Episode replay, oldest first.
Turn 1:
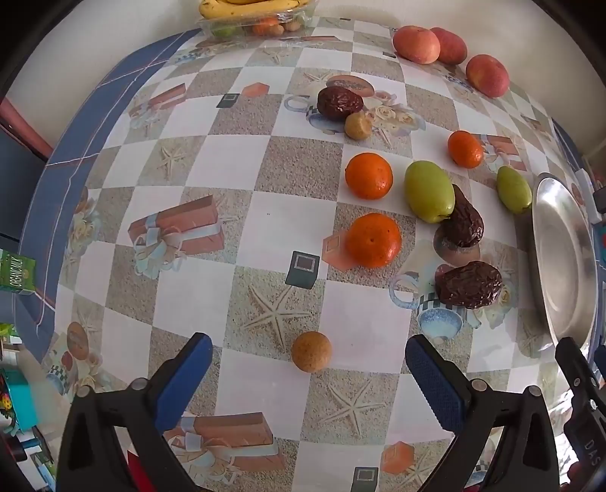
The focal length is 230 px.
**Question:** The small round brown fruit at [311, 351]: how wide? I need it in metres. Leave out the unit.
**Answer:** 0.026

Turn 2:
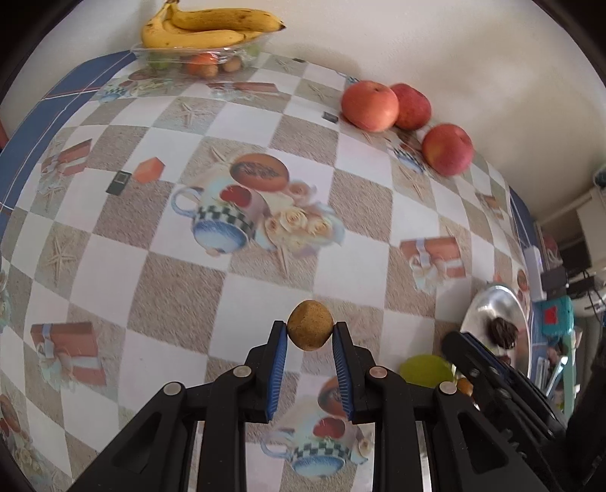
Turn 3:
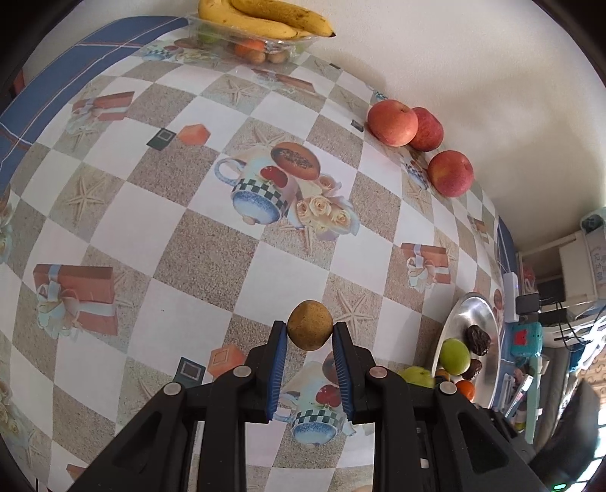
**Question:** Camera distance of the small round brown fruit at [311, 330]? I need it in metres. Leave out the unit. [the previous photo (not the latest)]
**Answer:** 0.112

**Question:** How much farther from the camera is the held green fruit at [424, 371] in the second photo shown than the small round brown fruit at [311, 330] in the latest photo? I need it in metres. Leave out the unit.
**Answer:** 0.046

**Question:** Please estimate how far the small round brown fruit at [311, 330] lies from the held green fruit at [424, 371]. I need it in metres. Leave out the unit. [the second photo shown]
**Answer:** 0.117

